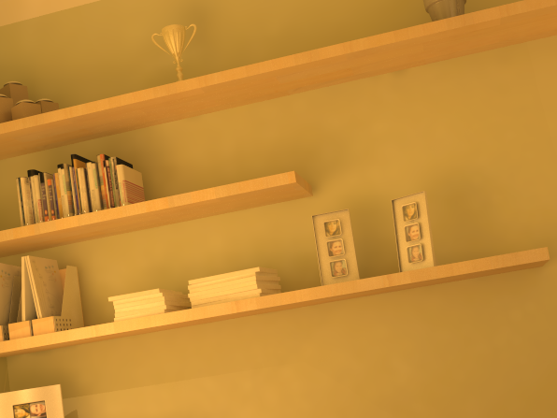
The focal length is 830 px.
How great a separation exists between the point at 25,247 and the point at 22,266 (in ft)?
0.63

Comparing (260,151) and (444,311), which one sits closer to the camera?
(444,311)

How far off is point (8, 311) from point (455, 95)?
6.06ft

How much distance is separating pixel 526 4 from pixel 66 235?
1.81 metres

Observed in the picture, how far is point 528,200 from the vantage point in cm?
291

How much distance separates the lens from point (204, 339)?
3111 mm

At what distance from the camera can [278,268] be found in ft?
10.1

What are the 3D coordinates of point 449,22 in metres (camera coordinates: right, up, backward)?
(0.56, 0.61, -2.76)

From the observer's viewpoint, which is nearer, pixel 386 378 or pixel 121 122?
pixel 386 378

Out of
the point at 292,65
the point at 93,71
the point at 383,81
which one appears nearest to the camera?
the point at 292,65

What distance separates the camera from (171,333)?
315 cm

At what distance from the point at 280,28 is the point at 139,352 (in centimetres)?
135

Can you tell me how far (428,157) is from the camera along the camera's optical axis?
3012 millimetres

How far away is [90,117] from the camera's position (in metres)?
3.06

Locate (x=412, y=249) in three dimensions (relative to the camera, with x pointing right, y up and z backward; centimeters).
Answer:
(45, -14, -278)

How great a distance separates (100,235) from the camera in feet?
10.5

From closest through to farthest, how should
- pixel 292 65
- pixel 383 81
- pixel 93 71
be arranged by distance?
pixel 292 65 < pixel 383 81 < pixel 93 71

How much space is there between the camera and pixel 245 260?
3.12 metres

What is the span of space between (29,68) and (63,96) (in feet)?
0.66

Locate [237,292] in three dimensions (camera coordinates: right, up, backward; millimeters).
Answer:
(-139, -286, -2832)

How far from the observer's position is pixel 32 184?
313 cm

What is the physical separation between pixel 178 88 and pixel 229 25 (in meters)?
0.46

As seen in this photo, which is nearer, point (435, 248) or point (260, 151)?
point (435, 248)
